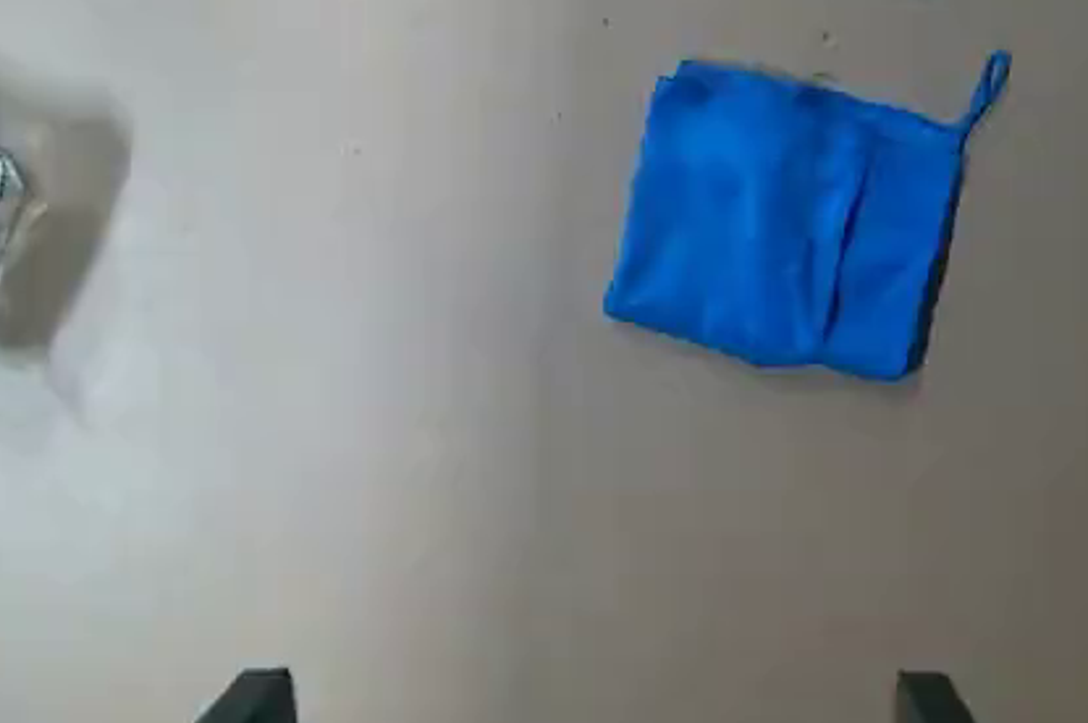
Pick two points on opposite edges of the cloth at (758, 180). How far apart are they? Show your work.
Real size ~ 17.0 cm
Edge pixels: (641, 153), (950, 224)
Size in the image = sqrt((950 - 641)**2 + (224 - 153)**2) = 317 px
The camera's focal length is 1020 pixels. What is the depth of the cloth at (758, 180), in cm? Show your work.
Depth = focal length * real size / size in the image = 1020 * 17.0 / 317 = 54.7 cm
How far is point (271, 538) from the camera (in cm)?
59.3
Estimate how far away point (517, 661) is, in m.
0.595
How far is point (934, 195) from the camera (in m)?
0.541
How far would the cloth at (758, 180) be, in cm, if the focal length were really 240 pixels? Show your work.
Depth = focal length * real size / size in the image = 240 * 17.0 / 317 = 12.9 cm
